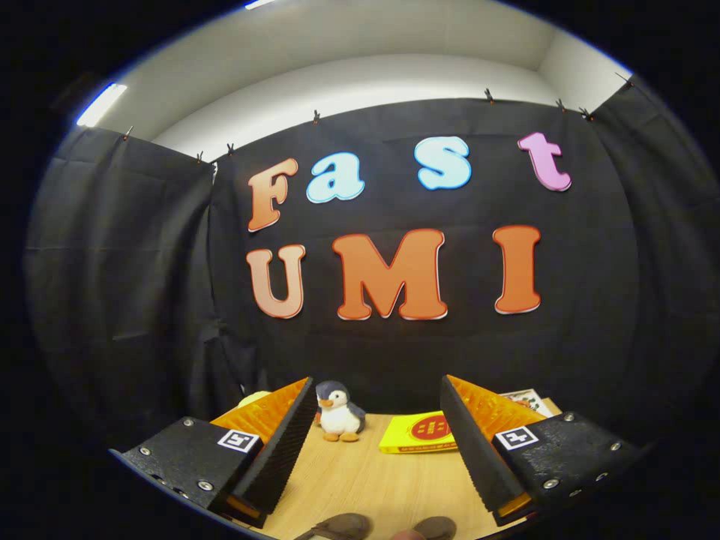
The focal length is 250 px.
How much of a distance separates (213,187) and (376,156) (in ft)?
3.28

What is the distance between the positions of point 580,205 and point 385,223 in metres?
0.70

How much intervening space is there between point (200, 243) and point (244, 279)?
1.195 feet

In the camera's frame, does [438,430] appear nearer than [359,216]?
Yes

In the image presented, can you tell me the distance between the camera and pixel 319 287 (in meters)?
0.88

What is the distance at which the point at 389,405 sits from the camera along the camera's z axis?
30.01 inches

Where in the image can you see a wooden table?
(370, 481)

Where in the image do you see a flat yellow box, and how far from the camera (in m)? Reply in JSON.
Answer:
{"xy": [419, 433], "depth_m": 0.472}

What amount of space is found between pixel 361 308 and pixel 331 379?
35.4 cm

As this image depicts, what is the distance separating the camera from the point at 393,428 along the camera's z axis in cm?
53.4

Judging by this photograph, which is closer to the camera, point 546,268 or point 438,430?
point 438,430

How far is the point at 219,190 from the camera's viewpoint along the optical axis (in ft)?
3.82

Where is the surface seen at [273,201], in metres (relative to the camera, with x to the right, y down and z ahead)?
(-0.380, -0.344, 0.993)

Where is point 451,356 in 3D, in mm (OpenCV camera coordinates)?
(286, 315, 698)

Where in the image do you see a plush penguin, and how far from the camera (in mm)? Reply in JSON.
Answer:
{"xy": [340, 412], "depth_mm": 566}

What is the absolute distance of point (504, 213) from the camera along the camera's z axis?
2.158 ft

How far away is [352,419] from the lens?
559mm

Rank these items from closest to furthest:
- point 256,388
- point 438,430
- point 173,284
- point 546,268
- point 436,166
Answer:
point 438,430, point 546,268, point 436,166, point 173,284, point 256,388

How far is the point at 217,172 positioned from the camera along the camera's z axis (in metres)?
1.21

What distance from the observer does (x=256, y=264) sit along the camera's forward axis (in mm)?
1012

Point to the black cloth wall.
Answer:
(138, 300)
